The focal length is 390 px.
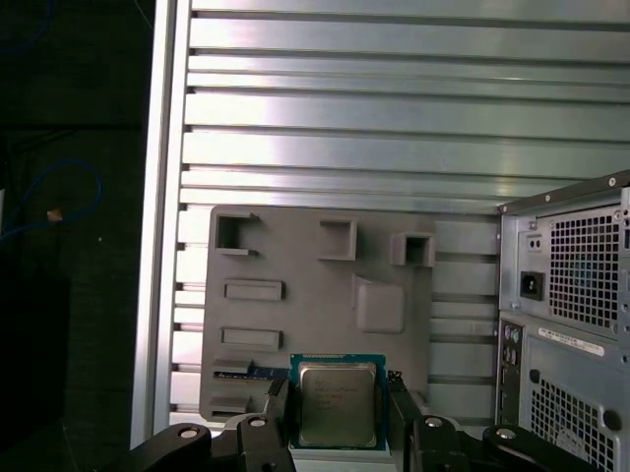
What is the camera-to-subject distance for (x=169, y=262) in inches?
15.15

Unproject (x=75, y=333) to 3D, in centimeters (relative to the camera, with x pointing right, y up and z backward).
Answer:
(-76.6, -29.8, -123.1)

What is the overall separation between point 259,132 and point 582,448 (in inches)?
14.29

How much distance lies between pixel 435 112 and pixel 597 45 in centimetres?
17.6

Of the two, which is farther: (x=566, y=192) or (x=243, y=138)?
(x=243, y=138)

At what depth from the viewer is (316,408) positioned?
0.149m

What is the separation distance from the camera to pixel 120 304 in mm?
1235

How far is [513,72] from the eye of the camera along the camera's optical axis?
1.270 ft

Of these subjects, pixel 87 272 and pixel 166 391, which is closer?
pixel 166 391

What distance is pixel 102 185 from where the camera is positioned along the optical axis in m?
1.261

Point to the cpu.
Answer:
(337, 401)

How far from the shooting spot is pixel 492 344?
1.238 ft

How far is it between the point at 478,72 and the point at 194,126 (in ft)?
0.958

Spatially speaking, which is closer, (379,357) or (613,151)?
(379,357)

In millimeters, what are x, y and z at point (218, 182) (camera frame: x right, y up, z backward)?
(-97, 58, -389)

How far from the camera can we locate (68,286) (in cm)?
124.2

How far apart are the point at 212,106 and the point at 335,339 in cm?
26.2

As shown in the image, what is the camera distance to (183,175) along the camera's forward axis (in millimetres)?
390
